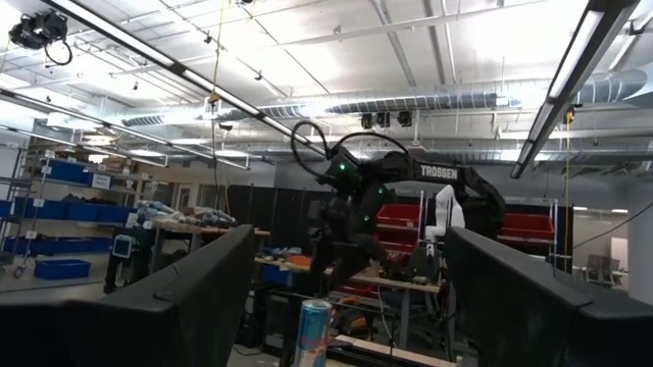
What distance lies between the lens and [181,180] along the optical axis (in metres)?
5.10

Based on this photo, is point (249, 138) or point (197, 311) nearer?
point (197, 311)

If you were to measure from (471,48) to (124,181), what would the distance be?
15.799 ft

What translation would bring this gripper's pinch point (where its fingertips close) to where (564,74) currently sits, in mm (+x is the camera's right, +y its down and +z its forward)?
(1676, -817, 2224)

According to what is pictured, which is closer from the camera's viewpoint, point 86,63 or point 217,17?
point 217,17

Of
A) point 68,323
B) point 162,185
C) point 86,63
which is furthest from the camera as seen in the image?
point 162,185

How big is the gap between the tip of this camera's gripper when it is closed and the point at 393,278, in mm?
2996

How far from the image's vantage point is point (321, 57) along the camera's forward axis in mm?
3480

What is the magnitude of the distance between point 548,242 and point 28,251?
5.88 m

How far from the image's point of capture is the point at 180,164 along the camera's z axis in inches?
207.59

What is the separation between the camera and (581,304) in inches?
2.41

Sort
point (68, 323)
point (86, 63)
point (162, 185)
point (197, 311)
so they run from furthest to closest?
point (162, 185), point (86, 63), point (197, 311), point (68, 323)

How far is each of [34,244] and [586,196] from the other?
281.50 inches

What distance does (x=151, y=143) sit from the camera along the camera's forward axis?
532.3 centimetres

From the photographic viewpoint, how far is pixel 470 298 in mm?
94

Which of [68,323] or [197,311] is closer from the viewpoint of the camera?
[68,323]

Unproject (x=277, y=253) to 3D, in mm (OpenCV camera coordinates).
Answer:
(-569, 737, 3655)

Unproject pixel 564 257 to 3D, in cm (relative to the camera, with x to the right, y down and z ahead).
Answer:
(240.5, 72.1, 333.1)

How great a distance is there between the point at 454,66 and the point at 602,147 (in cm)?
221.3

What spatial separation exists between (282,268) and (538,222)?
2713mm

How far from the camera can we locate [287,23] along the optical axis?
120.40 inches

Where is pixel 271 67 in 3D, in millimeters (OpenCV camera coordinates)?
(-645, -1355, 3757)

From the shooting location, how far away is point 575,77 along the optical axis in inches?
89.89

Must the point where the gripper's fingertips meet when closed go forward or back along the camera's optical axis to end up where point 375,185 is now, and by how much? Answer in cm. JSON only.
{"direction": "forward", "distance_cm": 46.3}

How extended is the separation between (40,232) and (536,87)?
229.53 inches

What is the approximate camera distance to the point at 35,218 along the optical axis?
395.1cm

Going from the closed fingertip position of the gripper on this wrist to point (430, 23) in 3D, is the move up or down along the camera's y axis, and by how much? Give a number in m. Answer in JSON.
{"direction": "up", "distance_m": 1.315}
